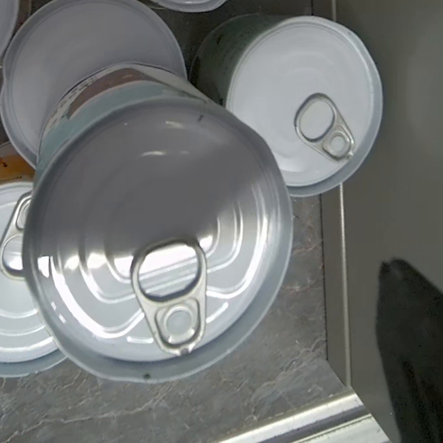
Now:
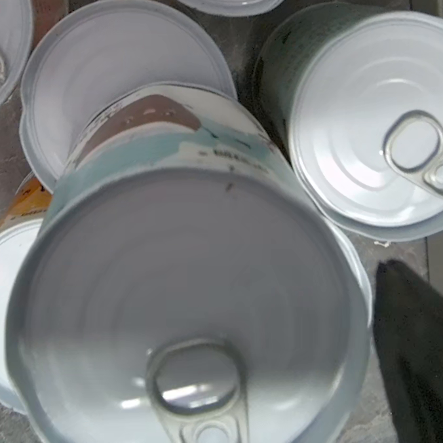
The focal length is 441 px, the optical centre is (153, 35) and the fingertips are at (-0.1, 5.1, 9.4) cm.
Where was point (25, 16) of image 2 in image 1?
[11, 0]
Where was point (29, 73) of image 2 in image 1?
[12, 50]
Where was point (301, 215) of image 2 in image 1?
[250, 140]
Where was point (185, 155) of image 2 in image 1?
[168, 95]
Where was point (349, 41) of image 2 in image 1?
[272, 37]
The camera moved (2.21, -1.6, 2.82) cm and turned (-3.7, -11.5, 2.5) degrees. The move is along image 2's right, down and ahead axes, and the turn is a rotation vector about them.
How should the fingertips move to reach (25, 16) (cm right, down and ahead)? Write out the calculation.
Match in image 1: (11, 0)
Lens distortion: small
Corrected for the turn = (11, 0) rotated by (3.7, 11.5, -2.5) degrees = (101, -23)
Shift in x = 101 - 25 = 76 px
Pixels from centre = 101 - 153 = -52 px
Depth = (focal length × move right - pixels from centre × move ahead) / shift = (441 × 2.21 - (-52) × 2.82) / 76 = (974.61 - (-146.64)) / 76 = 1121.25 / 76 = 14.8 cm
Right of the camera = (x - centre x) × depth / focal length = (25 - 153) × 14.8 / 441 = -4.3 cm
Down from the camera = (y - centre y) × depth / focal length = (16 - 35) × 14.8 / 441 = -0.6 cm
Offset = (right, down, depth) - fingertips = (-4.3, -0.6, 14.8) - (-0.1, 5.1, 9.4) = (-4.2, -5.7, 5.4) cm
If I closed now, would that point be between the fingertips? no
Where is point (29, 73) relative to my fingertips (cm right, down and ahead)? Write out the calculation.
Match in image 1: (12, 50)
Lens distortion: small
Corrected for the turn = (12, 50) rotated by (3.7, 11.5, -2.5) degrees = (105, 25)
Shift in x = 105 - 29 = 76 px
Pixels from centre = 105 - 153 = -48 px
Depth = (focal length × move right - pixels from centre × move ahead) / shift = (441 × 2.21 - (-48) × 2.82) / 76 = (974.61 - (-135.36)) / 76 = 1109.97 / 76 = 14.6 cm
Right of the camera = (x - centre x) × depth / focal length = (29 - 153) × 14.6 / 441 = -4.1 cm
Down from the camera = (y - centre y) × depth / focal length = (73 - 35) × 14.6 / 441 = 1.3 cm
Offset = (right, down, depth) - fingertips = (-4.1, 1.3, 14.6) - (-0.1, 5.1, 9.4) = (-4.0, -3.8, 5.2) cm
If I closed now, would that point be between the fingertips? no
